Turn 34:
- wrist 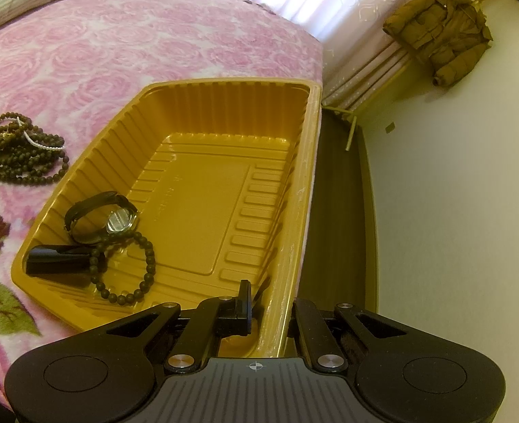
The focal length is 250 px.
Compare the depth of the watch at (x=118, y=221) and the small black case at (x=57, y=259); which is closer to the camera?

small black case

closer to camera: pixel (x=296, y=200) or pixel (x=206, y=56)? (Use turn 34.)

pixel (x=296, y=200)

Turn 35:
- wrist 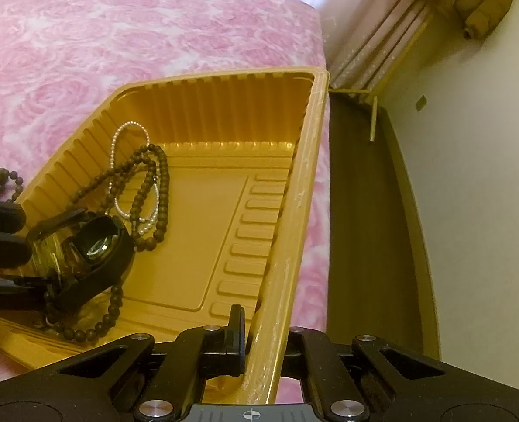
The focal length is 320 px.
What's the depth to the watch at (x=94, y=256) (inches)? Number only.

7.8

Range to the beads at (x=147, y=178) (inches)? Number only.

10.9

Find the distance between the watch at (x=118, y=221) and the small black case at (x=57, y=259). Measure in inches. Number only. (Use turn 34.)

2.8

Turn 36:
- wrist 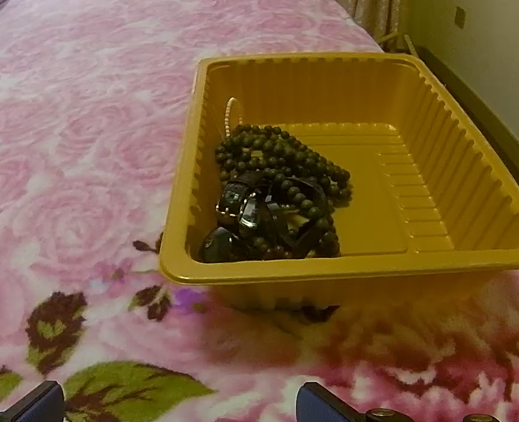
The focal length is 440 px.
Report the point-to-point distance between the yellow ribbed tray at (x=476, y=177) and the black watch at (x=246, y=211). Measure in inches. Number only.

6.3

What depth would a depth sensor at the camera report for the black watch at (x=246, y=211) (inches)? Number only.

10.0

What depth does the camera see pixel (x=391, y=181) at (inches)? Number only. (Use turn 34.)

56.5

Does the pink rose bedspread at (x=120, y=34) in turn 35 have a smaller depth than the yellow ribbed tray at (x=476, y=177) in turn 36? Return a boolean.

False

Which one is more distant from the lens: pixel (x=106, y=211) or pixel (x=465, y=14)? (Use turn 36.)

pixel (x=465, y=14)

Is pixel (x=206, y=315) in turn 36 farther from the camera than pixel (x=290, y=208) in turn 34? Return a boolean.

True

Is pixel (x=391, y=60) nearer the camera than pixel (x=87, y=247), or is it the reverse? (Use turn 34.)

pixel (x=87, y=247)

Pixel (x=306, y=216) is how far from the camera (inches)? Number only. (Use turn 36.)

10.9

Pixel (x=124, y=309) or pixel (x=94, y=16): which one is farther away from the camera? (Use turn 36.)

pixel (x=94, y=16)

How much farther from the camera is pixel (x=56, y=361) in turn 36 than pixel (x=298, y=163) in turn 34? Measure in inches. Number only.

3.0

